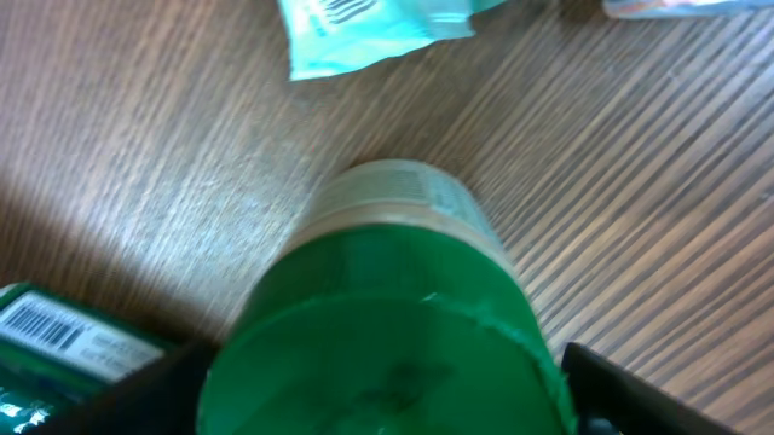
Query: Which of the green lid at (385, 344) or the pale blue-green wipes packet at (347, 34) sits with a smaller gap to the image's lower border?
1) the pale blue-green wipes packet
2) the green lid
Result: 2
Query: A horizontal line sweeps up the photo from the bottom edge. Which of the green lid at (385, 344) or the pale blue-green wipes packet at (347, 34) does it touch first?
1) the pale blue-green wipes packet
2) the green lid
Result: 2
